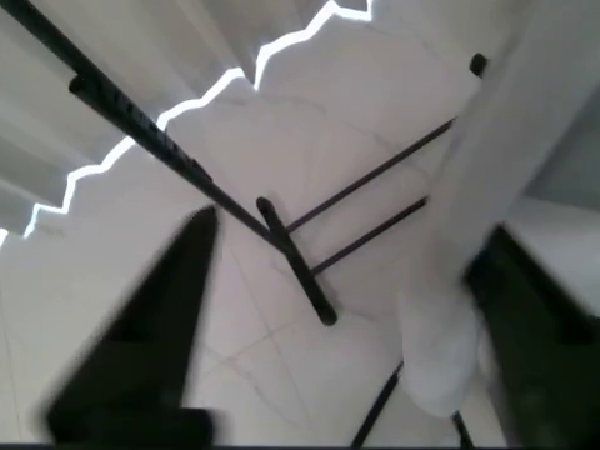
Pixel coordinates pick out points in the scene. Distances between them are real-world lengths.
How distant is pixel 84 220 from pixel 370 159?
0.940m

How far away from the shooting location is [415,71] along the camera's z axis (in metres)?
1.188

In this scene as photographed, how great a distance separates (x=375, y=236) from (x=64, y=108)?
939 millimetres

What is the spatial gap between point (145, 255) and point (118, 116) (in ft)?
2.641

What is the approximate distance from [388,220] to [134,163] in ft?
2.801

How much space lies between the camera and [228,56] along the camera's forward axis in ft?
4.112

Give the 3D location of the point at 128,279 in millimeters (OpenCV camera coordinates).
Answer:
(-511, 163, 1207)

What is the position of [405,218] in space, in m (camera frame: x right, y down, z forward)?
(0.274, -0.017, 1.055)

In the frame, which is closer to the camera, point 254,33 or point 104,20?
point 104,20

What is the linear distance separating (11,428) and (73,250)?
533 millimetres

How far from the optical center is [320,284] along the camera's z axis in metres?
1.056

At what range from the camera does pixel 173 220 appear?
4.059ft

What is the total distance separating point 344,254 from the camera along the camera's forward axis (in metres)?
1.063

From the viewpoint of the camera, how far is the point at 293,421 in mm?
966

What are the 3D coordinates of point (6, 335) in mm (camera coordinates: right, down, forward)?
(-924, 350, 1267)

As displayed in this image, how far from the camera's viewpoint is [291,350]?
1.020 m

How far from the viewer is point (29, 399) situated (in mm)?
1172

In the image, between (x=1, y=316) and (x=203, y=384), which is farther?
(x=1, y=316)

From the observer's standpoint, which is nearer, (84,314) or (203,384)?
(203,384)

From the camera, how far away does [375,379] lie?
94.8 centimetres

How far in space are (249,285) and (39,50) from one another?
0.779 m
